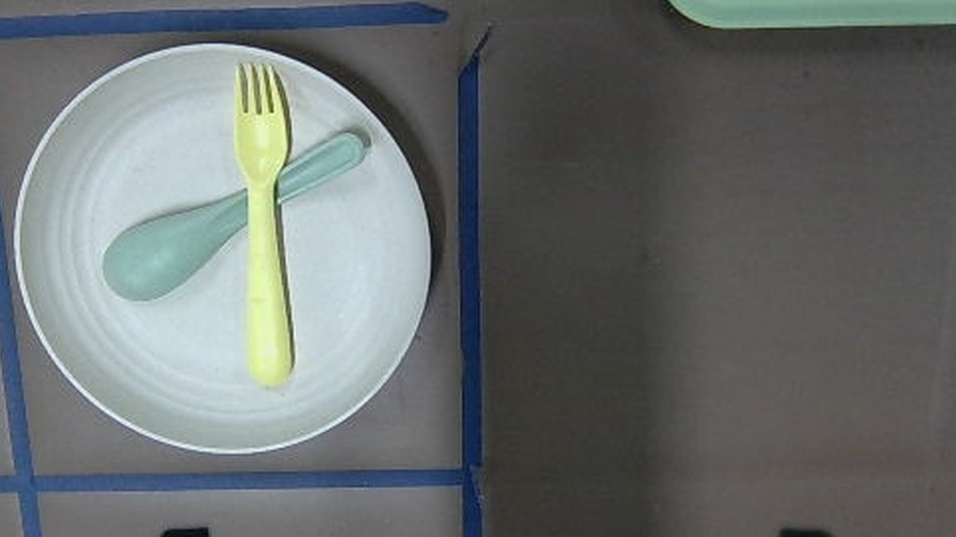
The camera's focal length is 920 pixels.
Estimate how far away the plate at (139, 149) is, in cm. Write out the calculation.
Actual span ≈ 20.2 cm
Edge pixels: (73, 100), (369, 396)
Apparent span = √((369 - 73)² + (396 - 100)²) = 419 px
Distance from the camera = focal length × actual span / apparent span = 920 × 20.2 / 419 = 44.4 cm
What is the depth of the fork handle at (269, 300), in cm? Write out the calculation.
Actual span ≈ 10.5 cm
Edge pixels: (269, 183), (269, 385)
Apparent span = 385 - 183 = 202 px
Distance from the camera = focal length × actual span / apparent span = 920 × 10.5 / 202 = 47.8 cm
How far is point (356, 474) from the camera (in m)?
0.490
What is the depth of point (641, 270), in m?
0.463
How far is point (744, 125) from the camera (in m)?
0.447
